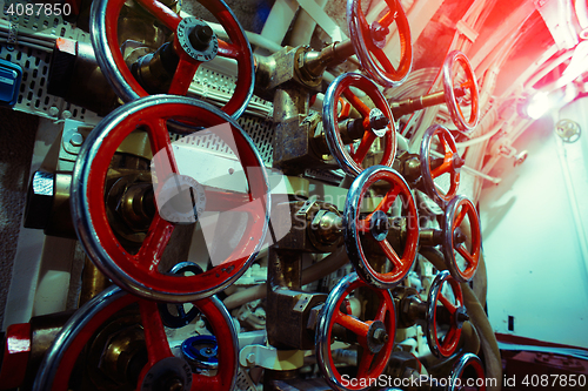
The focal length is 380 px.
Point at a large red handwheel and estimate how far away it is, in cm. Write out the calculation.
Pixel: (167, 177)
Edges: (153, 95), (188, 300)
Size in the image = √((188 - 153)² + (300 - 95)²) = 208 px
Real size ≈ 25.0 cm
Depth = focal length × real size / size in the image = 380 × 25.0 / 208 = 45.7 cm
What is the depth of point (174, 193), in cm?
46.0
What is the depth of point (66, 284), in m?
0.682
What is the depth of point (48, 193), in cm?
50.3
